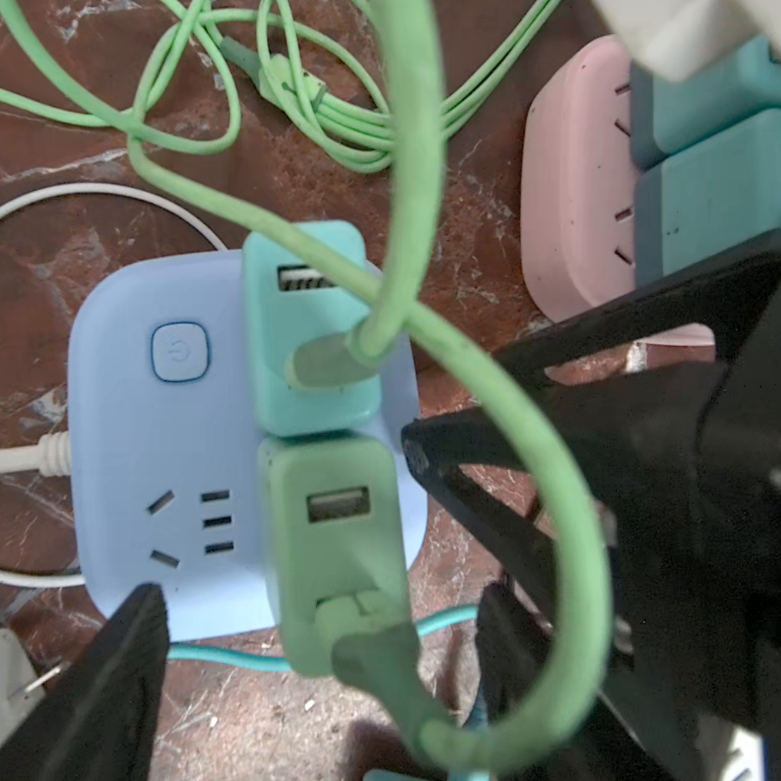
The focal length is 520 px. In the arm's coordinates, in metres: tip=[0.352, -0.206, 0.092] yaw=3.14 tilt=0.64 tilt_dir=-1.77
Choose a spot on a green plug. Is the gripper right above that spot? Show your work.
Green plug: pixel (335, 540)
Where the gripper would land: (319, 619)
Error right in the image ≈ 0.004 m
Error up in the image ≈ 0.012 m
Image right, in the arm's axes = (cos(yaw), sin(yaw)) = (cos(3.14), sin(3.14)) = (-1.000, 0.002)
Image up, in the arm's axes = (-sin(yaw), cos(yaw)) = (-0.002, -1.000)
Move = error right * image right + error up * image up = 0.004 * (-1.000, 0.002) + 0.012 * (-0.002, -1.000) = (-0.004, -0.012) m
Goal = tip + move = (0.352, -0.206) + (-0.004, -0.012) = (0.348, -0.218) m
Length of the move = sqrt((-0.004)^2 + (-0.012)^2) = 0.013 m
Lined up (within 0.02 m)? 0.013 < 0.02, so yes
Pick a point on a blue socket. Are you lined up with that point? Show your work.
Blue socket: pixel (163, 469)
Where the gripper would land: (319, 619)
Error right in the image ≈ -0.035 m
Error up in the image ≈ 0.021 m
Image right, in the arm's axes = (cos(yaw), sin(yaw)) = (cos(3.14), sin(3.14)) = (-1.000, 0.002)
Image up, in the arm's axes = (-sin(yaw), cos(yaw)) = (-0.002, -1.000)
Move = error right * image right + error up * image up = -0.035 * (-1.000, 0.002) + 0.021 * (-0.002, -1.000) = (0.035, -0.021) m
Goal = tip + move = (0.352, -0.206) + (0.035, -0.021) = (0.387, -0.227) m
Length of the move = sqrt(0.035^2 + (-0.021)^2) = 0.041 m
Lined up (within 0.02 m)? 0.041 >= 0.02, so no
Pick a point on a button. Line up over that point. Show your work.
Button: pixel (178, 350)
Where the gripper would land: (319, 619)
Error right in the image ≈ -0.032 m
Error up in the image ≈ 0.051 m
Image right, in the arm's axes = (cos(yaw), sin(yaw)) = (cos(3.14), sin(3.14)) = (-1.000, 0.002)
Image up, in the arm's axes = (-sin(yaw), cos(yaw)) = (-0.002, -1.000)
Move = error right * image right + error up * image up = -0.032 * (-1.000, 0.002) + 0.051 * (-0.002, -1.000) = (0.032, -0.051) m
Goal = tip + move = (0.352, -0.206) + (0.032, -0.051) = (0.384, -0.257) m
Length of the move = sqrt(0.032^2 + (-0.051)^2) = 0.060 m
Already lined up (within 0.02 m)? 0.060 >= 0.02, so no
